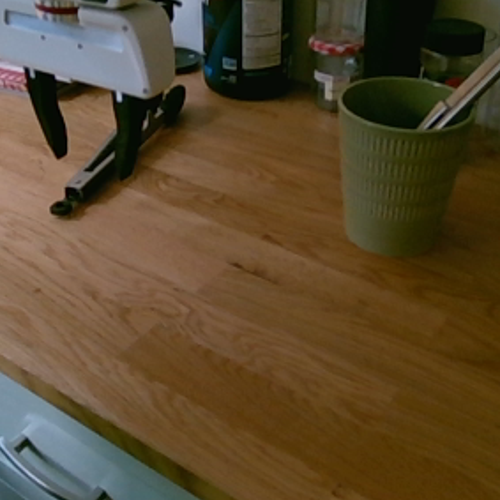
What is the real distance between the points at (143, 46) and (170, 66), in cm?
3.8
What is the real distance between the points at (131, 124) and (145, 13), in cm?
11.2
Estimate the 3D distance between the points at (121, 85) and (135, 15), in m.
0.064
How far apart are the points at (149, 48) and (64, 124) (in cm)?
17.6
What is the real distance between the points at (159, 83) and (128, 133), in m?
0.074
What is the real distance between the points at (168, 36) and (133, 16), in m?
0.039
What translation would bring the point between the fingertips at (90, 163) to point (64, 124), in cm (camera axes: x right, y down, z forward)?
-2.9, -4.0, 0.9
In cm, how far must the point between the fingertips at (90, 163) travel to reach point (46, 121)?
6.0
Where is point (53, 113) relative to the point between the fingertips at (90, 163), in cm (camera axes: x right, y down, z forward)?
-3.5, -4.9, -0.7
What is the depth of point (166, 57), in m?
0.589
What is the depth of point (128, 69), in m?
0.582
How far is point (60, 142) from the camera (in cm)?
70.6
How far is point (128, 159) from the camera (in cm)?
66.2
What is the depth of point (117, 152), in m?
0.647
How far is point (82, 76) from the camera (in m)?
0.618
